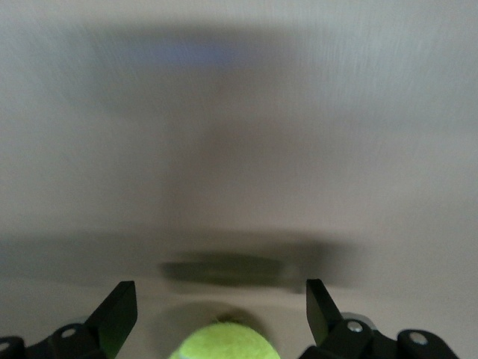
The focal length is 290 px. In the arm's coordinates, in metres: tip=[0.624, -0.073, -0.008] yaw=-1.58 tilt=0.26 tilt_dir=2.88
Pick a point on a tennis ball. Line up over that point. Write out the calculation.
Tennis ball: at (221, 340)
Going straight down, the gripper lands at: (221, 286)
Offset right in the image ≈ 0.001 m
Offset up in the image ≈ -0.019 m
Image right, in the arm's axes = (cos(yaw), sin(yaw)) = (cos(-1.58), sin(-1.58)) = (-0.009, -1.000)
Image up, in the arm's axes = (-sin(yaw), cos(yaw)) = (1.000, -0.009)
Move = offset right × image right + offset up × image up = 0.001 × (-0.009, -1.000) + (-0.019) × (1.000, -0.009) = (-0.019, -0.001) m
Target = tip + move = (0.624, -0.073) + (-0.019, -0.001) = (0.605, -0.074) m
Length of the move = √((-0.019)² + (-0.001)²) = 0.019 m
Lined up before moving (within 0.02 m)? 0.019 < 0.02, so yes
